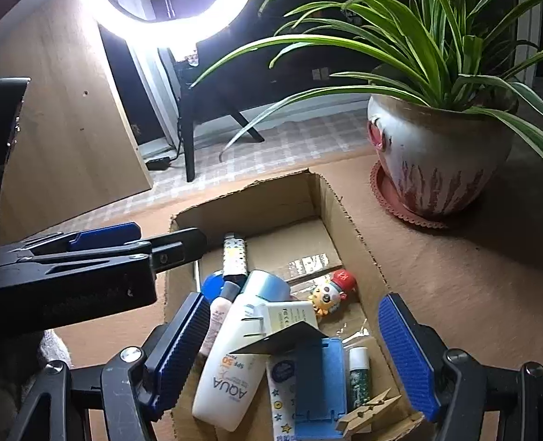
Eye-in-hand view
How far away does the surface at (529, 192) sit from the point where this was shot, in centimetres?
~27.3 centimetres
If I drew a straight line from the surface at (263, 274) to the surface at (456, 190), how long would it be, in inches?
~7.7 inches
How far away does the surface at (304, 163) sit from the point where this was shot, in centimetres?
~41.9 centimetres
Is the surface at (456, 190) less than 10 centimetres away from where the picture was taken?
no
